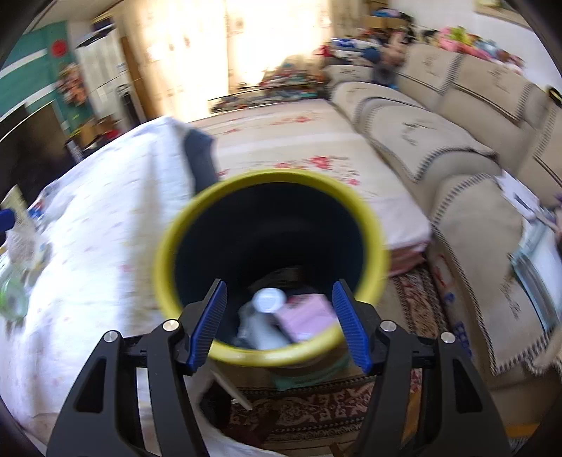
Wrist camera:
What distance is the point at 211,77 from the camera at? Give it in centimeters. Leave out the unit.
206.3

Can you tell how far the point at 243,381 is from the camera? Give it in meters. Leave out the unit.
0.647

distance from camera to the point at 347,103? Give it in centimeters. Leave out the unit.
134.5

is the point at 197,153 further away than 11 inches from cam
Yes.

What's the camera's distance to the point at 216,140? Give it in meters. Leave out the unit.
1.574

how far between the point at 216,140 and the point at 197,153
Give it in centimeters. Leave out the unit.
125.8

